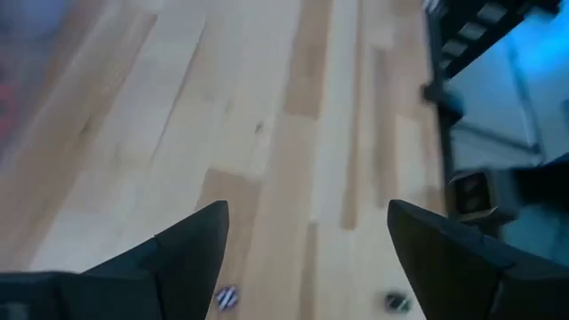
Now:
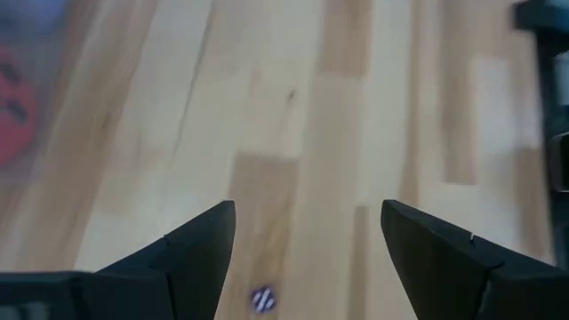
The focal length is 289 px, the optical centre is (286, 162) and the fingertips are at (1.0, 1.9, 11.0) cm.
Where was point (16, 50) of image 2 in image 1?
[4, 52]
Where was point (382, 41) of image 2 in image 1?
[333, 93]
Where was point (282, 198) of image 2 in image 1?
[247, 211]
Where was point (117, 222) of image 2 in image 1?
[88, 222]
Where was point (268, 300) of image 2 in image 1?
[230, 299]
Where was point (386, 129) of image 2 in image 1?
[333, 161]
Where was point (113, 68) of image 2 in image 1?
[101, 80]
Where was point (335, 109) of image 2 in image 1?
[294, 142]
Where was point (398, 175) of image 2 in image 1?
[341, 199]
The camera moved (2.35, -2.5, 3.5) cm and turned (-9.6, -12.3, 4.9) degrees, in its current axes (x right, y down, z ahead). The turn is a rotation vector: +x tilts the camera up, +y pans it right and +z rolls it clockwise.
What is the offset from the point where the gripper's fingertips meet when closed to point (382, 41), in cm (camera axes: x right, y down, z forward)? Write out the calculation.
Same point in image 1: (333, 93)
Lens distortion: small, but the shift is too small to rely on once the turn is undone
Depth by eye ≈ 23.9 cm
Right of the camera = (x - centre x) × depth / focal length = (382 - 286) × 23.9 / 289 = 7.9 cm
Down from the camera = (y - centre y) × depth / focal length = (41 - 162) × 23.9 / 289 = -10.0 cm
Offset = (right, down, depth) - fingertips = (7.9, -10.0, 23.9) - (1.0, 1.9, 11.0) = (6.9, -11.9, 12.9) cm
Between the fingers? no
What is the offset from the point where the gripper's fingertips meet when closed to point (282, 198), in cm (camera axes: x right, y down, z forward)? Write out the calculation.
Same point in image 1: (247, 211)
Lens distortion: small
Corrected for the turn = (247, 211) rotated by (9.6, 12.3, -4.9) degrees = (312, 162)
Parallax in y = 162 - 198 = -36 px
Pixels from centre = 162 - 162 = 0 px
Depth = (focal length × move down - pixels from centre × move ahead) / parallax = (289 × (-2.5) - 0 × 3.5) / (-36) = (-722.5 - 0) / (-36) = -722.5 / (-36) = 20.1 cm
Right of the camera = (x - centre x) × depth / focal length = (282 - 286) × 20.1 / 289 = -0.3 cm
Down from the camera = (y - centre y) × depth / focal length = (198 - 162) × 20.1 / 289 = 2.5 cm
Offset = (right, down, depth) - fingertips = (-0.3, 2.5, 20.1) - (1.0, 1.9, 11.0) = (-1.3, 0.6, 9.1) cm
Between the fingers? no
